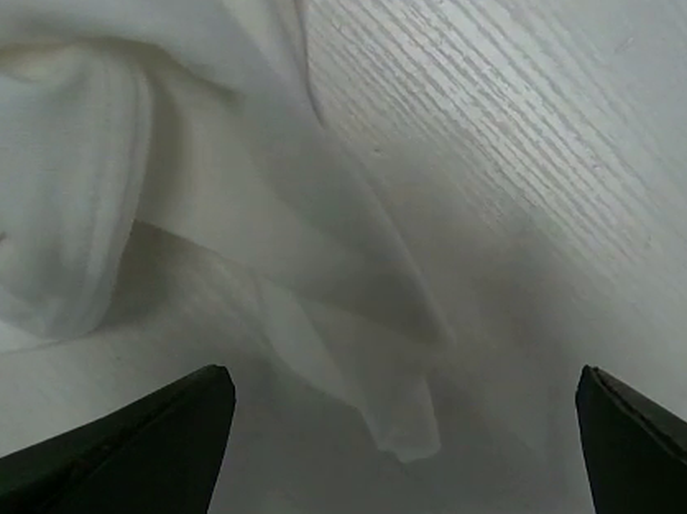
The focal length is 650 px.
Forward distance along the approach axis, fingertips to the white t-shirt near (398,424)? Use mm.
Roughly 9 millimeters
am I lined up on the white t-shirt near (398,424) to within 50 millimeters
Yes
